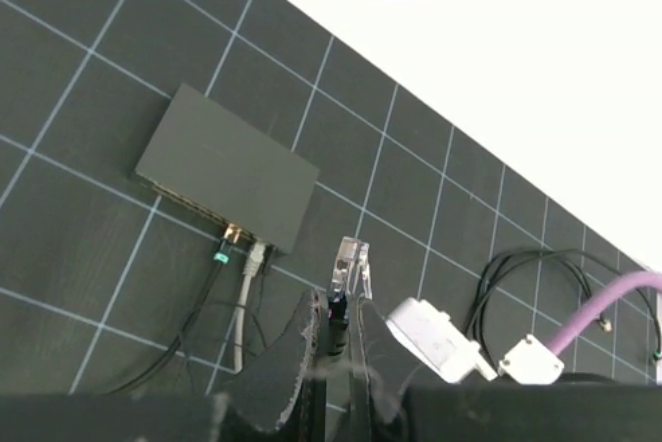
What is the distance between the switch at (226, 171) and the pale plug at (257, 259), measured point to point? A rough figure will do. roughly 9 cm
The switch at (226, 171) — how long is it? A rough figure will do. close to 16 cm
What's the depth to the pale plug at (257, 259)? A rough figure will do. Estimated at 49 cm.
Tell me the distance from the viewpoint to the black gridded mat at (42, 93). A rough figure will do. 43 cm from the camera.
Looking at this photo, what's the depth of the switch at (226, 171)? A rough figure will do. That's 48 cm.
